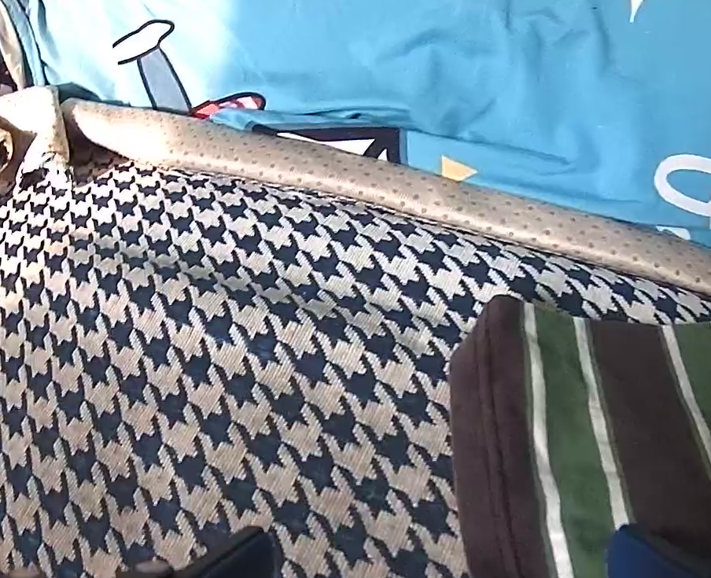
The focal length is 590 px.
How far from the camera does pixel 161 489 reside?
0.719 ft

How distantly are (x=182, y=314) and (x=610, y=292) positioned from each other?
0.213 meters

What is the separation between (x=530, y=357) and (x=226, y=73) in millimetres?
286

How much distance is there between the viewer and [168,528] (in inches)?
8.09

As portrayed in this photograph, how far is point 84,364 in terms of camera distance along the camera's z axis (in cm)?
26.4

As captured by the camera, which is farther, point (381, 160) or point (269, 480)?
point (381, 160)

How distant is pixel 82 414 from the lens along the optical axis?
24.4 centimetres

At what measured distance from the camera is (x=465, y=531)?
0.194 m

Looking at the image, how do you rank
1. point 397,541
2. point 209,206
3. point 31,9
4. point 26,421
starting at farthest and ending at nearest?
1. point 31,9
2. point 209,206
3. point 26,421
4. point 397,541

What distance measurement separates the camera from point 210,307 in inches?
10.90

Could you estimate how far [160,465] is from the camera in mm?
226

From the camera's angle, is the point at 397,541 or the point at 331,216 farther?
the point at 331,216

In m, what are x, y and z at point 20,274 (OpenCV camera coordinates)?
(-0.199, -0.017, 0.308)

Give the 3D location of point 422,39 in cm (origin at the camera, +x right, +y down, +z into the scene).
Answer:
(3.4, -15.0, 32.6)

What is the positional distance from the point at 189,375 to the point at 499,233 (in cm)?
18.1

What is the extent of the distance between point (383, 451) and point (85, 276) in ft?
0.624

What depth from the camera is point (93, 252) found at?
1.034ft

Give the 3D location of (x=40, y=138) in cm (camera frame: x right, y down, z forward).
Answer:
(-23.4, -11.9, 38.1)

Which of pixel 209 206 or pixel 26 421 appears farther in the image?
pixel 209 206

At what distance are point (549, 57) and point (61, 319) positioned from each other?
0.298 metres

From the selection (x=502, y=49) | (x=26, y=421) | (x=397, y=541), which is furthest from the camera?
(x=502, y=49)

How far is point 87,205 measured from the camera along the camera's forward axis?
1.191 ft

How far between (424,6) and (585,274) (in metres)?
0.184
